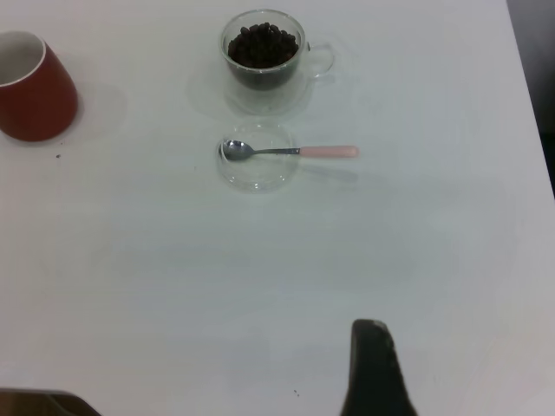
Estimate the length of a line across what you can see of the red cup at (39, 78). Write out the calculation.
Physical span ≈ 10.4 cm
Endpoints: (39, 37), (39, 141)
Span in the image = 141 − 37 = 104 px
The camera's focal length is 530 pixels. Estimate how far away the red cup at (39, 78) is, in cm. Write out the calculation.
Depth = focal length × physical span / span in the image = 530 × 10.4 / 104 = 53.0 cm
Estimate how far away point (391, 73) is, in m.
0.61
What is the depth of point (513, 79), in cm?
59.8
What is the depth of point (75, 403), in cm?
44.2
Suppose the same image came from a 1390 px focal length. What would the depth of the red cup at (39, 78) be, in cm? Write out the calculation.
Depth = focal length × physical span / span in the image = 1390 × 10.4 / 104 = 139.0 cm
